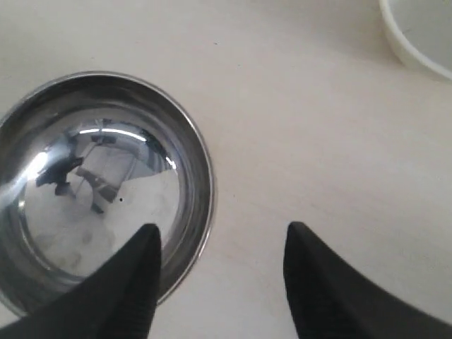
**The white bowl @ (419,34) — how far ahead of the fingertips along the approach axis?
(1) 20.4 inches
(2) 6.0 inches
(3) 11.1 inches
(4) 3.3 inches**
2

**Which way is the white bowl @ (419,34) from the gripper, left or right?
(1) left
(2) right**
2

**Up or down relative to the camera picture to get the arm pointing at the white bowl @ (419,34)?
(1) up
(2) down**
1

